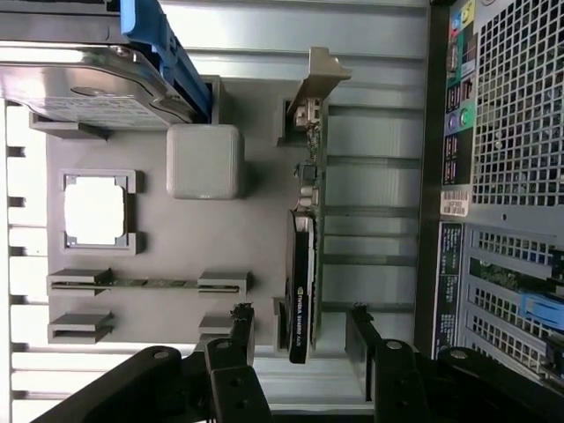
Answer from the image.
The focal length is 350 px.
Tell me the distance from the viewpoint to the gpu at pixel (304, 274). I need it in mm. roughly 200 millimetres
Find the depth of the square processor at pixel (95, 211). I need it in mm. roughly 255 millimetres
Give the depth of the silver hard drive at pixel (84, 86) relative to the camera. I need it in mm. roughly 154 millimetres
